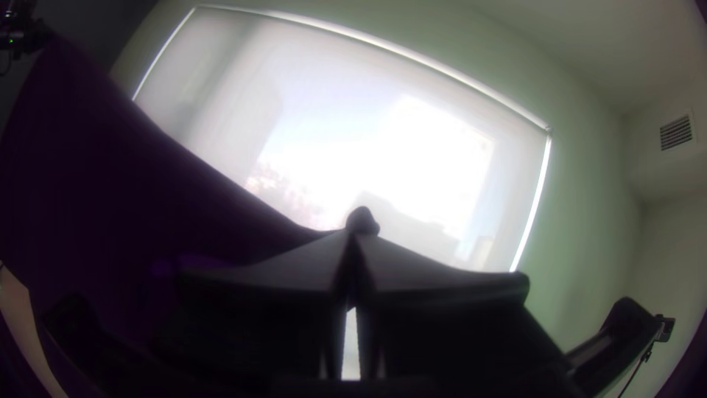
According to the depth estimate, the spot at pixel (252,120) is 82.8 centimetres from the camera.
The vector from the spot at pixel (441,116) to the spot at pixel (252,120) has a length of 65.3 centimetres.
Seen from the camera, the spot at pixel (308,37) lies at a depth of 86.7 centimetres.
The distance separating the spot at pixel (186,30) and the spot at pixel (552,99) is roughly 174.2 centimetres.
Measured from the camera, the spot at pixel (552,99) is 82.3 centimetres away.
